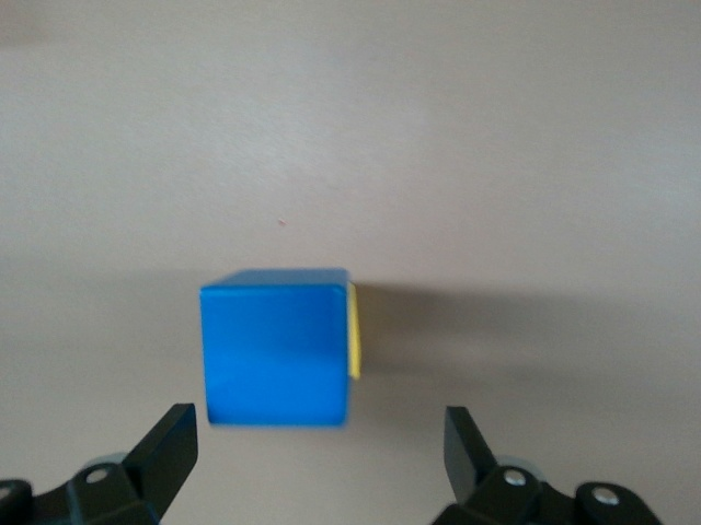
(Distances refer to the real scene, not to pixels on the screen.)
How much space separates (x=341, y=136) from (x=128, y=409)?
9.74 inches

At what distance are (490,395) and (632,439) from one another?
0.107 m

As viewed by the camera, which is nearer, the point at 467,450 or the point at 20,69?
the point at 467,450

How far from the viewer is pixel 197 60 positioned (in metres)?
0.277

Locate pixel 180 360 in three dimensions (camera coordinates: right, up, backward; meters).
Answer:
(-0.123, -0.069, -0.300)

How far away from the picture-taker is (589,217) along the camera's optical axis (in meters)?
0.281

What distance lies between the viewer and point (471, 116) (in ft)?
0.904

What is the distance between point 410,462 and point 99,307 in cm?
24.8

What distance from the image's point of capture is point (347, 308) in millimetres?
143

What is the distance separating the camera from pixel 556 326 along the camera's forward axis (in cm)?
29.0

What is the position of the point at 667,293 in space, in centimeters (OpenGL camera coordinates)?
(21.3, -2.0, -28.5)

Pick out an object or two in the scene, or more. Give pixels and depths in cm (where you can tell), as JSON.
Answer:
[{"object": "yellow cube", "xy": [355, 331]}, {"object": "blue block", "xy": [276, 348], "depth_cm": 14.3}]

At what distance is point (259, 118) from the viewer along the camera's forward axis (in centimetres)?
28.0

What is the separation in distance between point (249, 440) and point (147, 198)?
0.609ft

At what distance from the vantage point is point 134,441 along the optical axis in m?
0.309

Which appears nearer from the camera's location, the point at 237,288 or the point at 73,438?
the point at 237,288

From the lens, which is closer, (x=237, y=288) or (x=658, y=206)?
(x=237, y=288)

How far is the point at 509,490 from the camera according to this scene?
0.329 feet
